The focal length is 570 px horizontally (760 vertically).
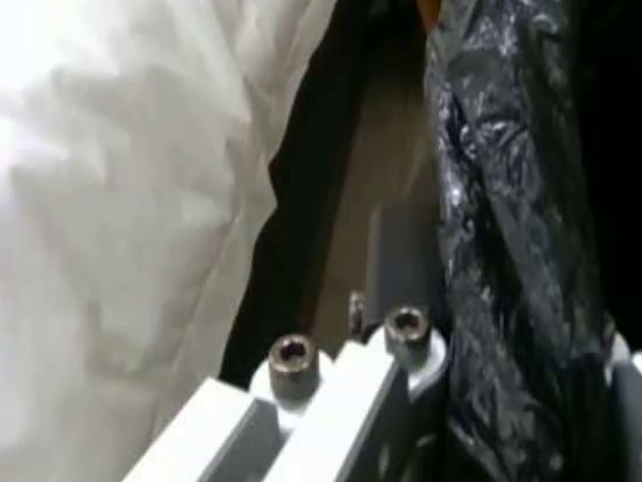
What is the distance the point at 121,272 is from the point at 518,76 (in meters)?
0.336

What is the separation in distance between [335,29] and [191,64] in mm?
538

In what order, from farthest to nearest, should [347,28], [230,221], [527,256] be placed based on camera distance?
1. [347,28]
2. [230,221]
3. [527,256]

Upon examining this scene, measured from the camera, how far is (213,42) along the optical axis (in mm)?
527

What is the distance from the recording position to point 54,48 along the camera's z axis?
0.405 m

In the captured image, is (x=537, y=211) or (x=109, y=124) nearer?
(x=537, y=211)

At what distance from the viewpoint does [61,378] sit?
1.104ft

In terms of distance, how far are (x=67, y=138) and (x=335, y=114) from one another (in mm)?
599

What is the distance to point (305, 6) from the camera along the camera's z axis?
2.414 feet

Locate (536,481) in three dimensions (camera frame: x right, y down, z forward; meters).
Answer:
(0.033, 0.028, 0.085)

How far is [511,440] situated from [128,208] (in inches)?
14.06

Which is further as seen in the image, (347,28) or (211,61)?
(347,28)

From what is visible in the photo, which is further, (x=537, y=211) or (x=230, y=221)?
(x=230, y=221)

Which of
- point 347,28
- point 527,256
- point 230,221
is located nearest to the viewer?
point 527,256

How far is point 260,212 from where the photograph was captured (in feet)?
1.821

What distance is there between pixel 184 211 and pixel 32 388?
0.156 metres

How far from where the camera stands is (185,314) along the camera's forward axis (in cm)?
43.6

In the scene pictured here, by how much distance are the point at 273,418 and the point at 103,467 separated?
11.37 inches

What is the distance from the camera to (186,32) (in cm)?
50.4

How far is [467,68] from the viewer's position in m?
0.103

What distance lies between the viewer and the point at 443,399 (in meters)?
0.097

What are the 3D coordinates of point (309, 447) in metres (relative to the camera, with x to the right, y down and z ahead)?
(-0.001, 0.020, 0.077)

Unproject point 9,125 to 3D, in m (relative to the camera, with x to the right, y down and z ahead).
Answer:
(-0.178, -0.051, 0.357)
